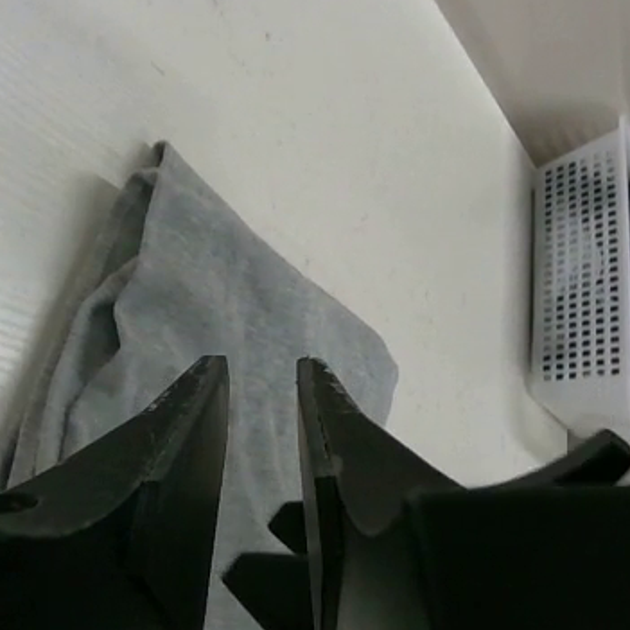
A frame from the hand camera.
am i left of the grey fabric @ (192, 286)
No
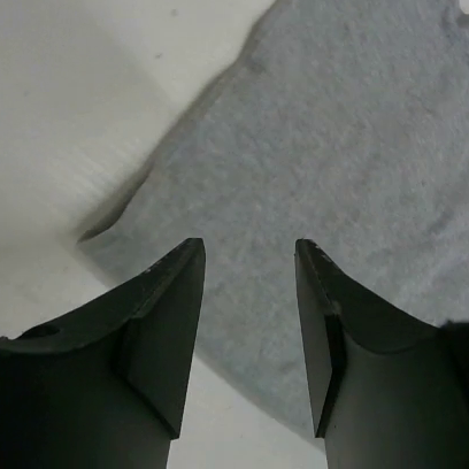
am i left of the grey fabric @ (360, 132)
Yes
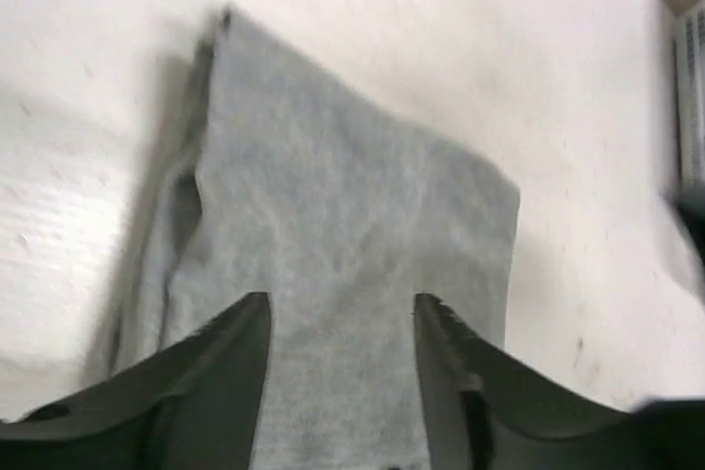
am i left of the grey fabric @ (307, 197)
No
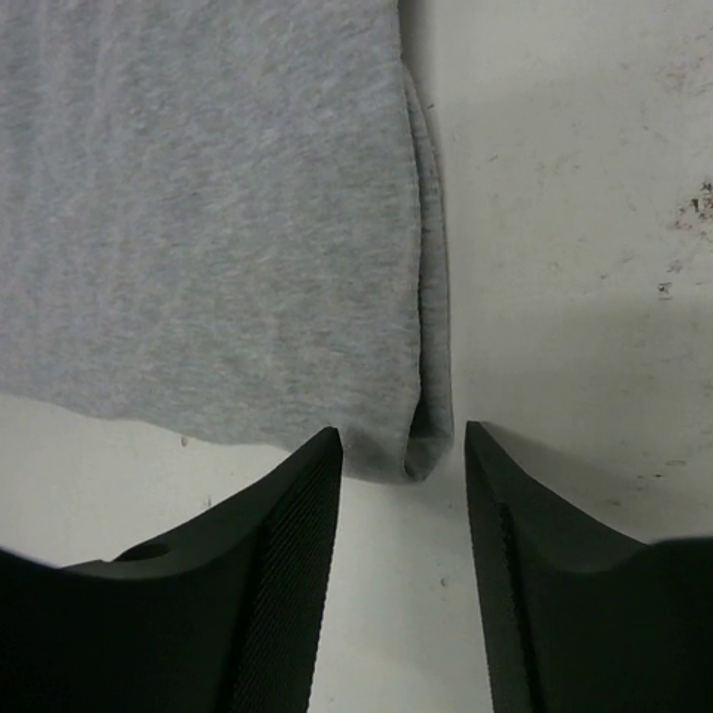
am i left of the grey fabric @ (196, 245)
No
